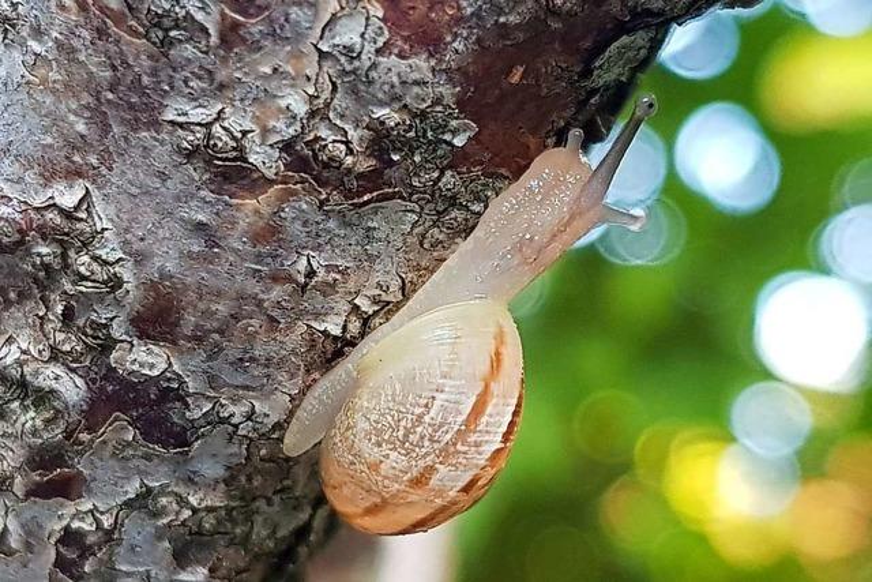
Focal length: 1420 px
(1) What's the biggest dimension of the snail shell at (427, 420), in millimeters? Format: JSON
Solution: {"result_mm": 15}
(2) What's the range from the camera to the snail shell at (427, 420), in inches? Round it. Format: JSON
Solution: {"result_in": 3}
